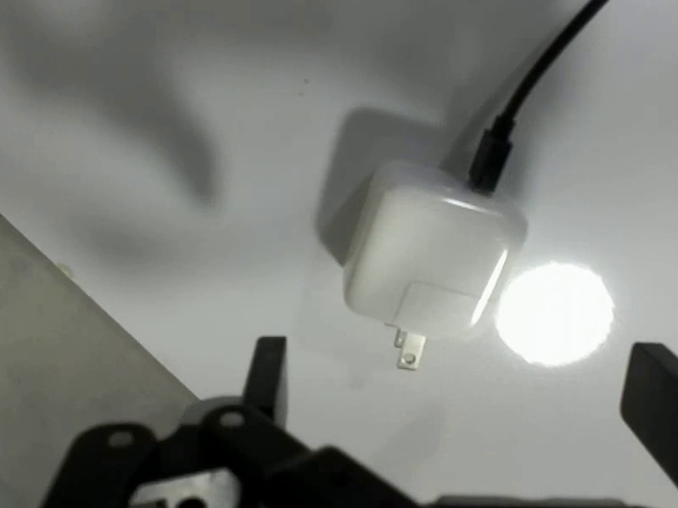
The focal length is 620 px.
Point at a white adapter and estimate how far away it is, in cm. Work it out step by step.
Pixel: (438, 235)
Endpoints: (354, 232), (488, 304)
Span in pixels = √((488 - 354)² + (304 - 232)²) = 152 px
Physical span ≈ 4.5 cm
Distance = focal length · physical span / span in pixels = 620 · 4.5 / 152 = 18.4 cm
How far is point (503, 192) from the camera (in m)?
0.20
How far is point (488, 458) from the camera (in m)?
0.25
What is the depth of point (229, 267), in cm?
21.6
